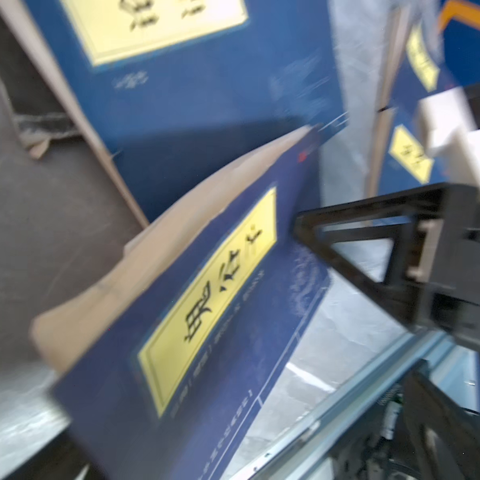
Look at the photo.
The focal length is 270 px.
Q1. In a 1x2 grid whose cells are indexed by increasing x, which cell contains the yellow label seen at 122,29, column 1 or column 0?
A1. column 0

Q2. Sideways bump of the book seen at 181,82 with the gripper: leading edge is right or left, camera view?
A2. left

